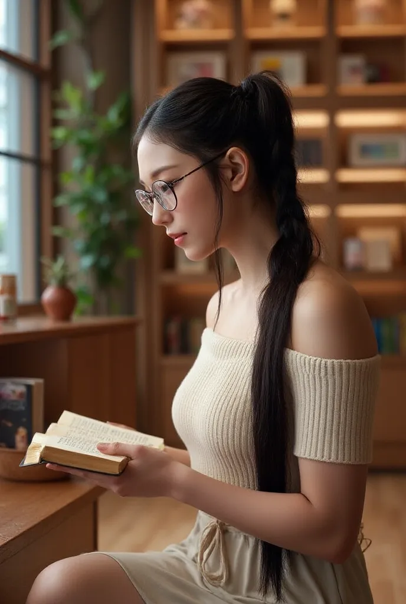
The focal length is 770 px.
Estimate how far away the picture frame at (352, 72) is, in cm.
462.9
